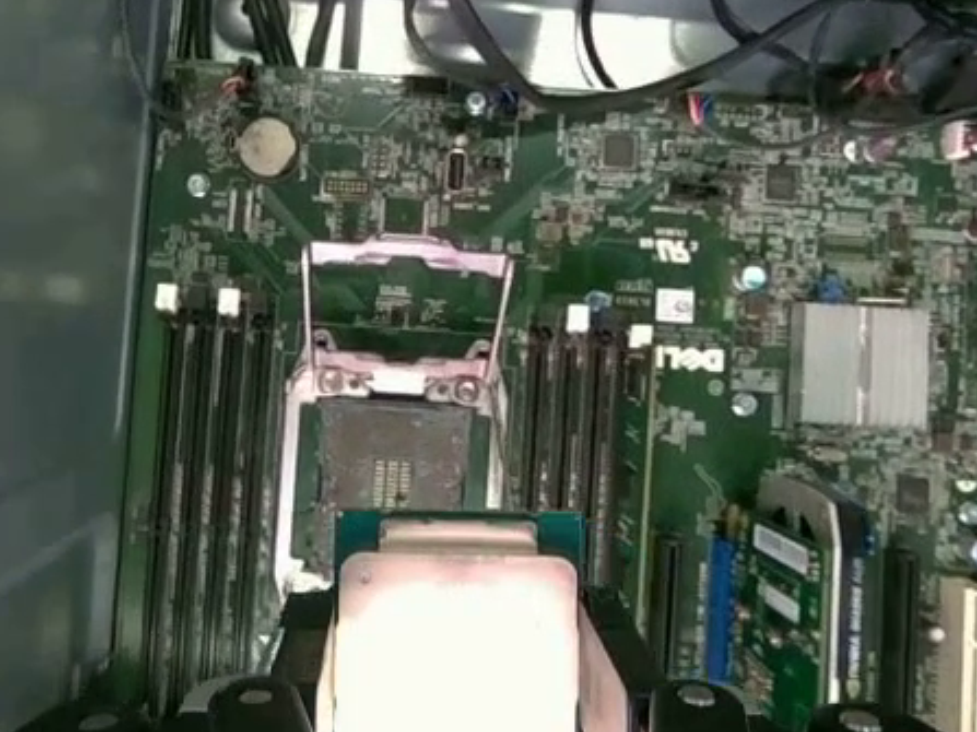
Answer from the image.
Is it true that the cpu is closer to the camera than the socket? Answer in JSON.
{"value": "yes"}
Suppose a lens blur is added that grows stronger with distance from the camera. Which of the cpu or the socket would be less blurred? Answer in JSON.
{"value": "the cpu"}
